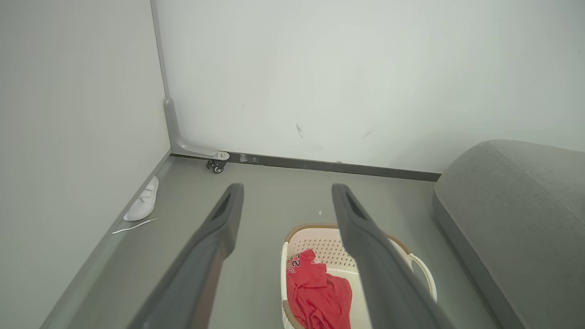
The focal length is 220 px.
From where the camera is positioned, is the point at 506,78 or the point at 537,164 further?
the point at 506,78

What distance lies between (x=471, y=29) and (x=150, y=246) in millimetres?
1062

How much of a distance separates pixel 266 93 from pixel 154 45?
33.6cm

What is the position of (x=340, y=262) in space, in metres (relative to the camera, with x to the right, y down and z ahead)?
(0.126, 0.271, 0.580)

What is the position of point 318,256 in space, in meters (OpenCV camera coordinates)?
(0.068, 0.248, 0.567)

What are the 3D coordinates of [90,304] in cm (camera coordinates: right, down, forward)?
(-41.7, 30.4, 44.2)

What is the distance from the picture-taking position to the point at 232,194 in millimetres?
97

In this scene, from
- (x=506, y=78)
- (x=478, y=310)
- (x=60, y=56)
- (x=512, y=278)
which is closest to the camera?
(x=60, y=56)

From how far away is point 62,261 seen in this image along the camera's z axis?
0.376 meters

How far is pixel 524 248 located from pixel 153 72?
987 mm

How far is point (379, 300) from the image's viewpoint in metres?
0.064

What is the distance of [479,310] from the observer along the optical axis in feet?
1.821

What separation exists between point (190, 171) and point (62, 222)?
1.449ft

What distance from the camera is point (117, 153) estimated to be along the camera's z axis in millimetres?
507

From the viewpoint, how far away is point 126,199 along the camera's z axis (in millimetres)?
556

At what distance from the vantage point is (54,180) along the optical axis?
35.1cm

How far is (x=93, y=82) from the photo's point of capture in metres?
0.412

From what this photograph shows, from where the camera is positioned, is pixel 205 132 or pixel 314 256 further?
pixel 205 132

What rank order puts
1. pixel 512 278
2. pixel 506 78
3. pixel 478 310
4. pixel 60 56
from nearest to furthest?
1. pixel 60 56
2. pixel 512 278
3. pixel 478 310
4. pixel 506 78

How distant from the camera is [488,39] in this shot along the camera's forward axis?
641 mm

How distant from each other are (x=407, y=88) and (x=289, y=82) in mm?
385

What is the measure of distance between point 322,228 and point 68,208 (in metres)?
0.488

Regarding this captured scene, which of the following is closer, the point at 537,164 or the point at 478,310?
the point at 537,164
